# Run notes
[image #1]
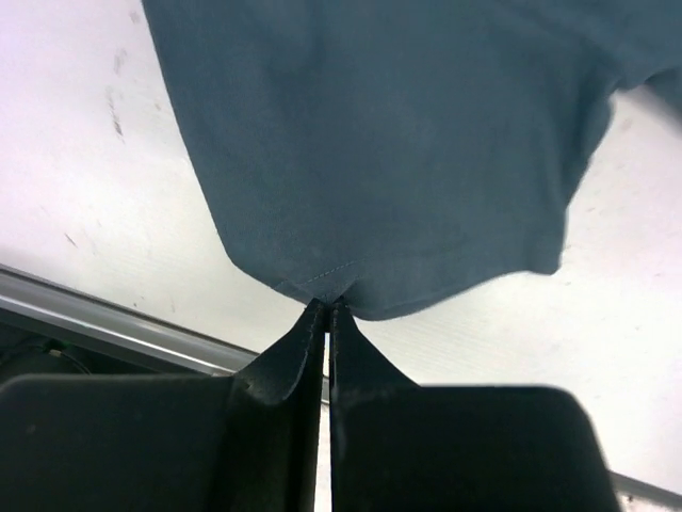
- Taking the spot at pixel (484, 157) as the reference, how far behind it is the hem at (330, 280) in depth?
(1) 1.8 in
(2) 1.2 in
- (2)
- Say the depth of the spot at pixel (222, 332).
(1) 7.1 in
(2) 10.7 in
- (2)
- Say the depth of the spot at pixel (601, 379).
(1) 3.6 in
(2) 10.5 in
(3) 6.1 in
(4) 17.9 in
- (2)
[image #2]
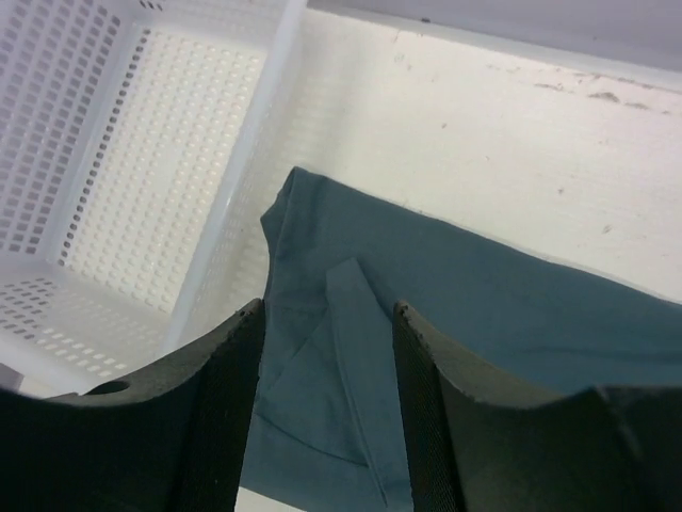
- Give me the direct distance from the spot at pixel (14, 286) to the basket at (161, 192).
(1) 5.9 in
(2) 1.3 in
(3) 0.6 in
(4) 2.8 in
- (1)
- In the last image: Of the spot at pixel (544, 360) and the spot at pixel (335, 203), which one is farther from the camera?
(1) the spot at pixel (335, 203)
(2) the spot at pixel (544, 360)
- (1)
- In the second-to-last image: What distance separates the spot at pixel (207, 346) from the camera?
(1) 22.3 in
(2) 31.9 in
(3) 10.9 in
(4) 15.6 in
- (3)
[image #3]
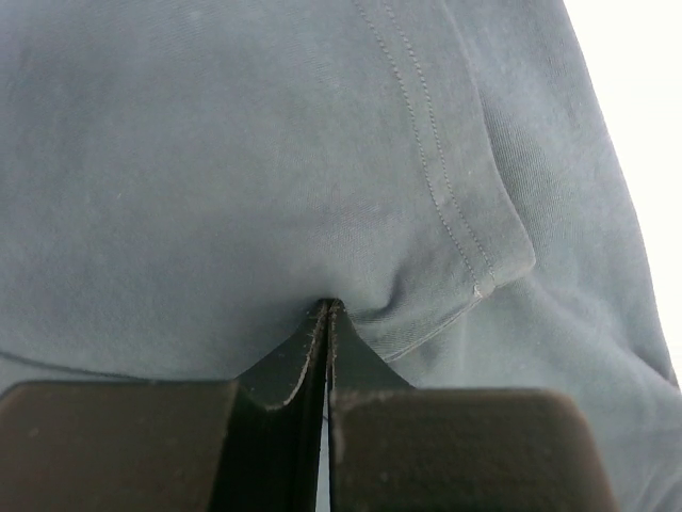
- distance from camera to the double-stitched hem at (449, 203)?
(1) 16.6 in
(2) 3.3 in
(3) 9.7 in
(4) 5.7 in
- (4)
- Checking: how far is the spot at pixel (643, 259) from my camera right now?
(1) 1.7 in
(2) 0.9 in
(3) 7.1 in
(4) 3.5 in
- (3)
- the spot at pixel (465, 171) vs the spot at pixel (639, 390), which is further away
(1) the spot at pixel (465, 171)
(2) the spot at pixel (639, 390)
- (2)
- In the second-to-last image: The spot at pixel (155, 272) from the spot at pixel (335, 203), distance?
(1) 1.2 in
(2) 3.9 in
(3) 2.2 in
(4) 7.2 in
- (4)
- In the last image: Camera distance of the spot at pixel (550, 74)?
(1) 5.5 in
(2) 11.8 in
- (1)
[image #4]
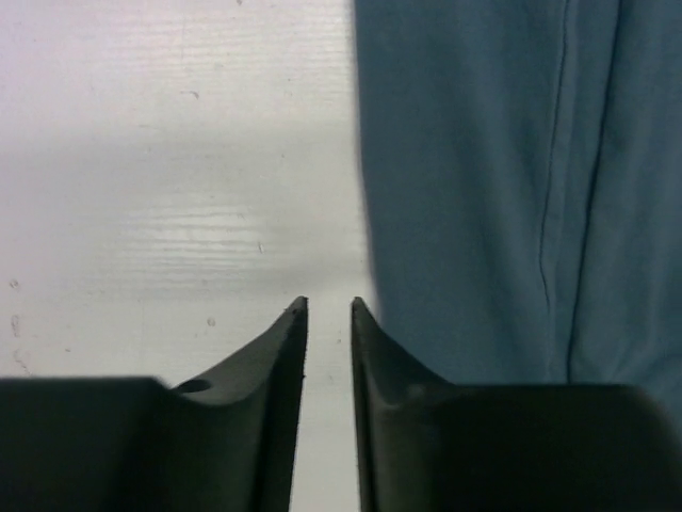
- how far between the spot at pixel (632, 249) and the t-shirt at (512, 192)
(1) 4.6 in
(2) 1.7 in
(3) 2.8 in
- (3)
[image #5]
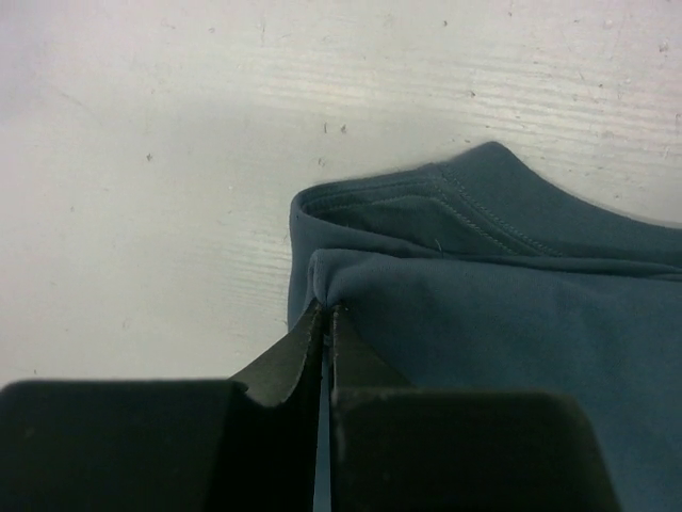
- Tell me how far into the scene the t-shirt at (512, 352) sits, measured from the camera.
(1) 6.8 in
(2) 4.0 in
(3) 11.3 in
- (1)
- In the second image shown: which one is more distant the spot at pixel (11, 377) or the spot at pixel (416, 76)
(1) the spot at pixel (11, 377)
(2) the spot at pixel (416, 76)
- (1)
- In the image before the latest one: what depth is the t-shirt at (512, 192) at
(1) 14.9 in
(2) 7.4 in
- (2)
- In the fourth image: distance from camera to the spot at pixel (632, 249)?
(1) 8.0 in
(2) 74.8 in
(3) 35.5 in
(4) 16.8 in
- (1)
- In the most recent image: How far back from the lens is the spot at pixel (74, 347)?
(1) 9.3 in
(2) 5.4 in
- (1)
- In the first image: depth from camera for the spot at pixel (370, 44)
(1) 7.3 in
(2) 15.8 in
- (1)
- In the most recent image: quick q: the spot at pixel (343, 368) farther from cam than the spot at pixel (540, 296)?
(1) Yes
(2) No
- (2)
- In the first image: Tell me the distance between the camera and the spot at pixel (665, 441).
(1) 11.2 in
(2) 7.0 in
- (1)
